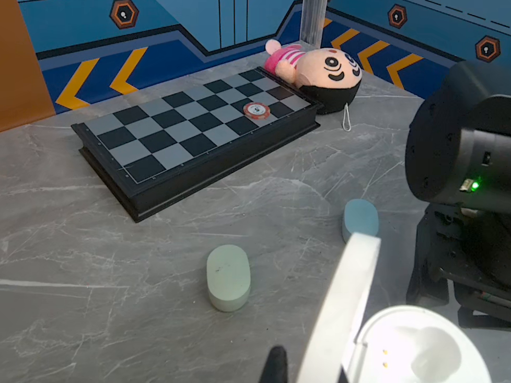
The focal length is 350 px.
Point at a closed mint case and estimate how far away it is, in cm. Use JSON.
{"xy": [228, 278], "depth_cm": 32.7}
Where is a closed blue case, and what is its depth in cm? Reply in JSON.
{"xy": [360, 218], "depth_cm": 40.5}
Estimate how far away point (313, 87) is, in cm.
56.2
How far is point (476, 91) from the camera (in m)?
0.16
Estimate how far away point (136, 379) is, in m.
0.28
